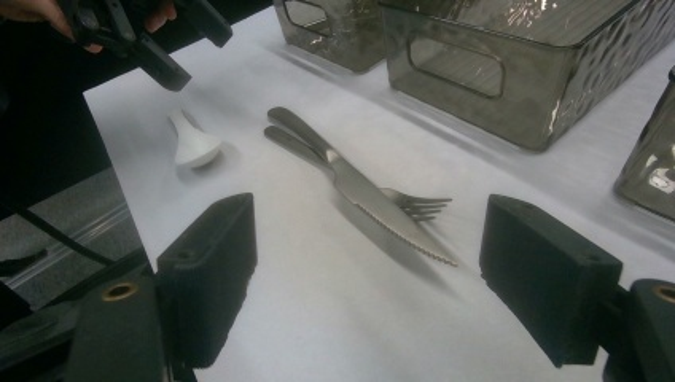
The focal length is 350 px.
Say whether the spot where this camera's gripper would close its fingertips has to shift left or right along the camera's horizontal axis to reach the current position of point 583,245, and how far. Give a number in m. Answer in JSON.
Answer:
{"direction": "right", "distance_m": 0.042}

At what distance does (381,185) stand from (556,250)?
174 mm

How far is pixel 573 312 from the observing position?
2.68 inches

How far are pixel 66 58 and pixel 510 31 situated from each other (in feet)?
4.42

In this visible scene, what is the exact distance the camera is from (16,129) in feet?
3.92

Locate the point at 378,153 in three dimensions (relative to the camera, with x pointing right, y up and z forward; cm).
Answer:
(3.2, 3.0, 26.6)

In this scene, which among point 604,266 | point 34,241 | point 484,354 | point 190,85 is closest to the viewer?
point 604,266

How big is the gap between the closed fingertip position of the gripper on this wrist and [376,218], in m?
0.09

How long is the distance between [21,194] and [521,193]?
1.76 meters

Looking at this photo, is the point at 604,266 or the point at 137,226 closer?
the point at 604,266

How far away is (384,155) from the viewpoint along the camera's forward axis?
26.4 cm

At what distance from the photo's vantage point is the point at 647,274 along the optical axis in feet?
0.56

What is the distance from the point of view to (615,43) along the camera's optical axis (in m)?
0.21

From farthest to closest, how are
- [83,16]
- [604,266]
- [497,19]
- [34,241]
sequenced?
1. [34,241]
2. [497,19]
3. [83,16]
4. [604,266]

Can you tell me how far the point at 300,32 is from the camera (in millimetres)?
390

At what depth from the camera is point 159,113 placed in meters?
0.38

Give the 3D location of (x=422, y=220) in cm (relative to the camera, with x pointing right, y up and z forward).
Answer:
(5.4, -1.8, 21.7)

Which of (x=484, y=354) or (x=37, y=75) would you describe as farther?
(x=37, y=75)

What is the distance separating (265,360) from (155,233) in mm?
139

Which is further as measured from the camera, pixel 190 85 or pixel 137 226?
pixel 190 85

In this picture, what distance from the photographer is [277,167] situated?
0.914 feet

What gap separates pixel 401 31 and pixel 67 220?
1.55m

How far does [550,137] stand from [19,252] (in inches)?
67.12

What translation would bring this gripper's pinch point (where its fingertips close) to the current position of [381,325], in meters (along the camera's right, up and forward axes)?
(0.014, -0.061, 0.067)

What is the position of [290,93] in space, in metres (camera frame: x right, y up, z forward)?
(-0.047, 0.101, 0.352)

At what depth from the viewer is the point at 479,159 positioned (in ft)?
0.79

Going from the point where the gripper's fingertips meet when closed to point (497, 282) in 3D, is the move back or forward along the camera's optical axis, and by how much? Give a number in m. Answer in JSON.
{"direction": "back", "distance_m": 0.020}
